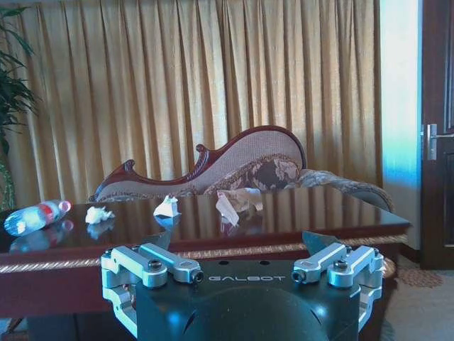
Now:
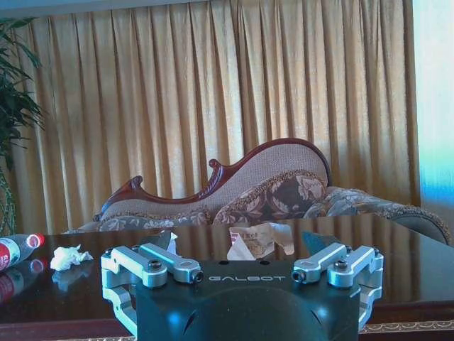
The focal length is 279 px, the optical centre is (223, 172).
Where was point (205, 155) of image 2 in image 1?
[192, 140]
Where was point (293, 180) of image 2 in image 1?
[271, 162]
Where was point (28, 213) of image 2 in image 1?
[22, 196]
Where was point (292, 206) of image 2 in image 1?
[270, 185]
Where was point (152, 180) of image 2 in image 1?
[142, 163]
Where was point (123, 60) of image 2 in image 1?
[112, 48]
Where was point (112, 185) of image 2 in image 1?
[103, 168]
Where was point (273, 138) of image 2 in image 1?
[255, 125]
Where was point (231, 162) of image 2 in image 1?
[216, 147]
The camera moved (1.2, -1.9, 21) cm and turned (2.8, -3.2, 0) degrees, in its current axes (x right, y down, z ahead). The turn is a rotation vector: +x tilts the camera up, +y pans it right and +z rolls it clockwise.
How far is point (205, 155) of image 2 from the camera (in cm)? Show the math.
Same point in image 1: (192, 140)
Lens distortion: small
With the camera's turn undone = (192, 140) rotated by (-2.8, 3.2, 0) degrees = (208, 154)
Shift in x = 208 - 205 = 3 px, too small to triangulate
Depth: about 251.5 cm
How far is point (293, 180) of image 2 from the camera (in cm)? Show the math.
Same point in image 1: (271, 162)
Lens distortion: small
With the camera's turn undone = (271, 162) rotated by (-2.8, 3.2, 0) degrees = (287, 176)
Shift in x = 287 - 293 = -6 px, too small to triangulate
Depth: about 169.2 cm
